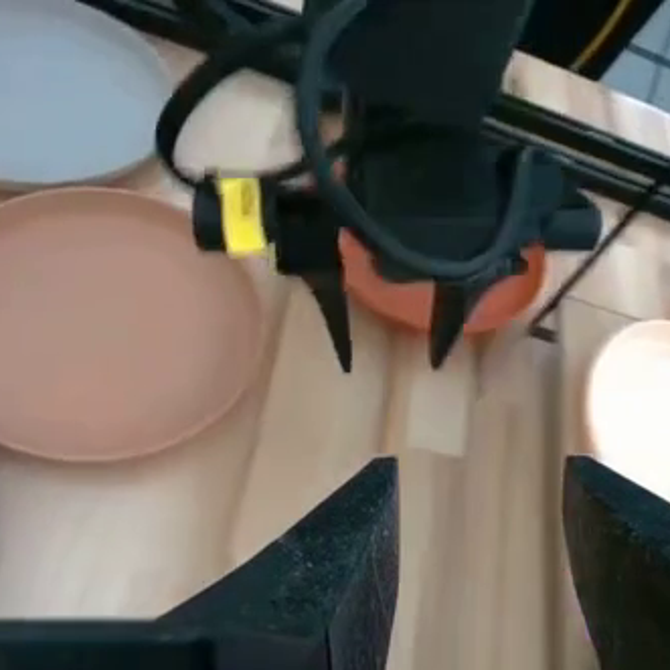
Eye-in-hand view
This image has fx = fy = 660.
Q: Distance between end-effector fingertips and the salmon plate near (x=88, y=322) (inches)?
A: 14.1
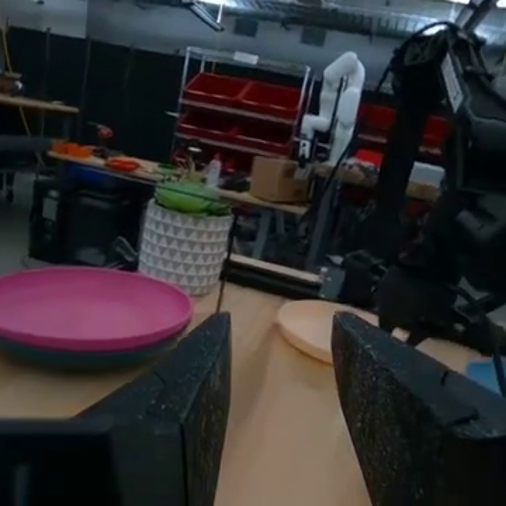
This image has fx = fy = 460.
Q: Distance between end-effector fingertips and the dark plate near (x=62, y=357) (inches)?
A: 11.7
